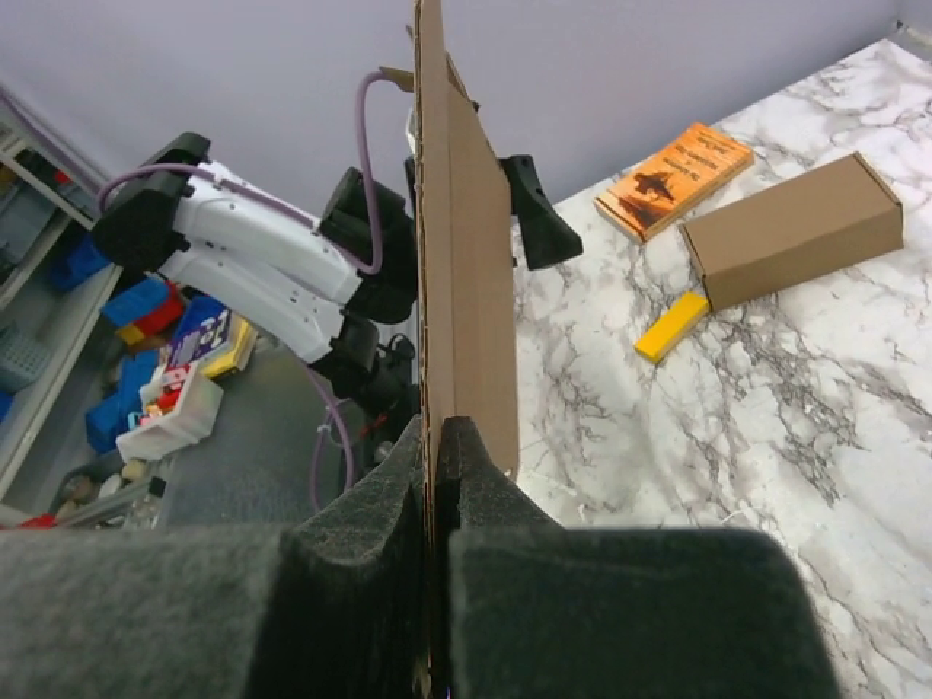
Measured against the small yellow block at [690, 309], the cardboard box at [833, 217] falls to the right in the image.
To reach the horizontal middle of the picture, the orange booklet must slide left.
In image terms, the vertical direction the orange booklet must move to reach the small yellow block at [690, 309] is down.
